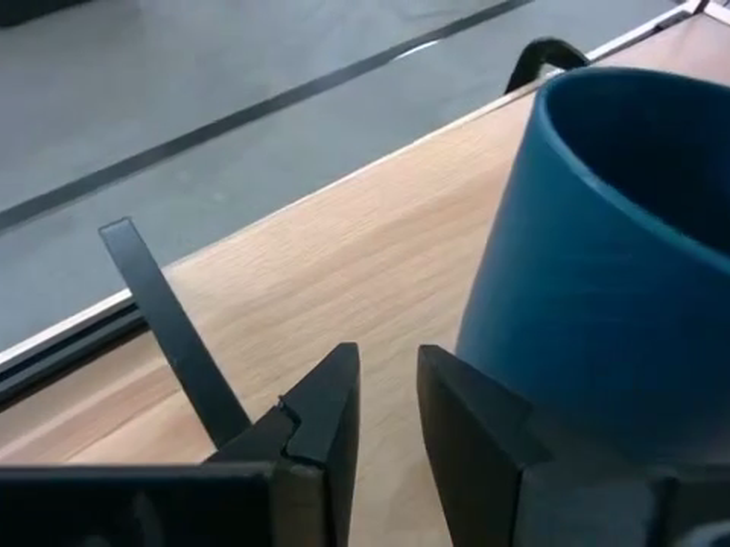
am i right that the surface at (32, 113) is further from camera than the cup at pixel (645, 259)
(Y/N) Y.
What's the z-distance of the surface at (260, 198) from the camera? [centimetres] About 148 centimetres.
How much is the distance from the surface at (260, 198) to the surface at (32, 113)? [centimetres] About 89 centimetres.
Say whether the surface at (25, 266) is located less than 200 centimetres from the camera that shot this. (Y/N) Y.
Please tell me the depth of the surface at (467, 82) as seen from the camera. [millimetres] About 1890 millimetres.
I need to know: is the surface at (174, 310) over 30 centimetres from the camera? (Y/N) N.
